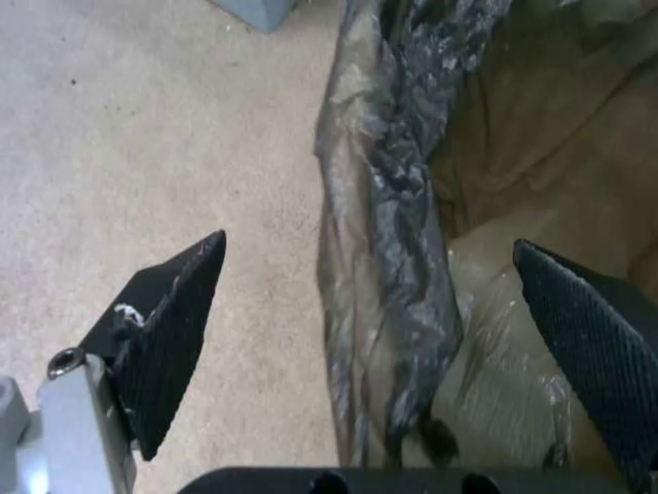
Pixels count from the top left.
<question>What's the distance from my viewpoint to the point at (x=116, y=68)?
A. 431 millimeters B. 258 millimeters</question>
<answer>A. 431 millimeters</answer>
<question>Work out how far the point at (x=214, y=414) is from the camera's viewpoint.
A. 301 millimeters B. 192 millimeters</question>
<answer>A. 301 millimeters</answer>
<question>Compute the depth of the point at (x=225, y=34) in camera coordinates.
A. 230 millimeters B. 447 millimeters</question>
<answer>B. 447 millimeters</answer>
